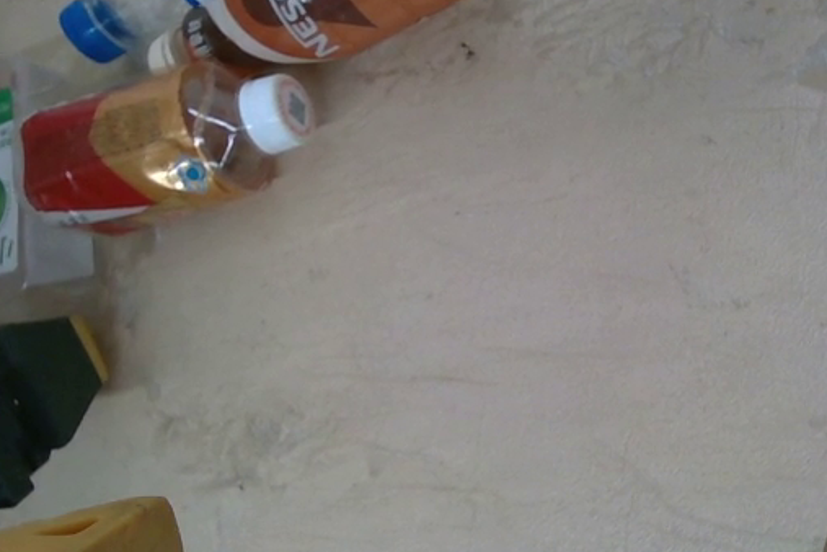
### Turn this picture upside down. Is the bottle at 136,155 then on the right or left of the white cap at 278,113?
right

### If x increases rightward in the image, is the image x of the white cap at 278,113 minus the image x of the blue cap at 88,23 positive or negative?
positive

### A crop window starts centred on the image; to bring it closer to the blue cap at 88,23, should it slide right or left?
left

